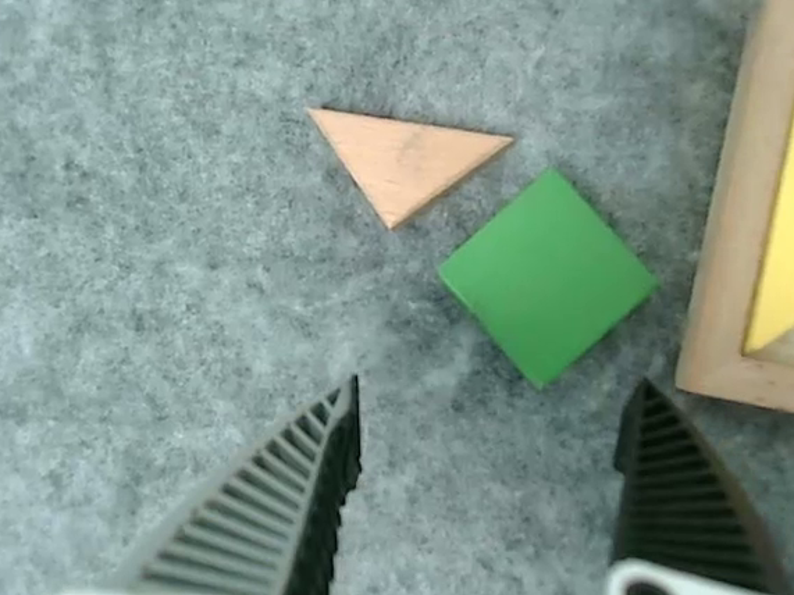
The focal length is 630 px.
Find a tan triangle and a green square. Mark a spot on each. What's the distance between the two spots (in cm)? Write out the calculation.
Tan triangle: pixel (405, 160), depth ≈ 14.8 cm
Green square: pixel (548, 275), depth ≈ 14.2 cm
Gap across the image ≈ 4.3 cm
Depth gap = 14.8 − 14.2 = 0.6 cm
Distance = √(gap across the image² + depth gap²) = √(4.3² + 0.6²) = 4.3 cm
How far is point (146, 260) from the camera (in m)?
0.162
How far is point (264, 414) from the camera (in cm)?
16.0
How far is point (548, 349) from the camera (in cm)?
14.2
